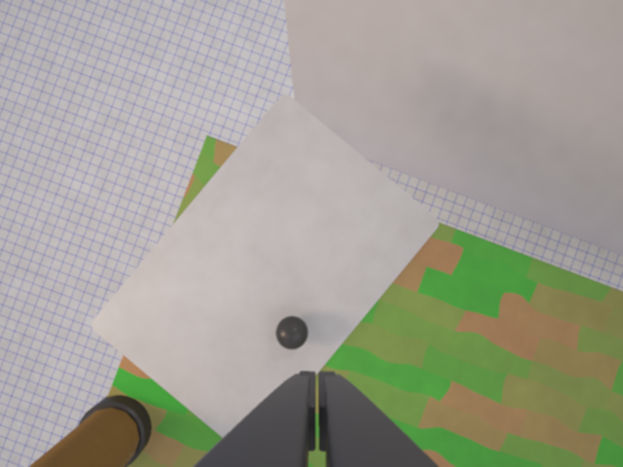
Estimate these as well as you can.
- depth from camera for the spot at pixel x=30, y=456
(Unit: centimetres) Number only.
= 135.1
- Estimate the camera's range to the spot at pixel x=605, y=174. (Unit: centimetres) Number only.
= 79.0
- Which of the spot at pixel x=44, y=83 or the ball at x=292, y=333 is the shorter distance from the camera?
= ball at x=292, y=333
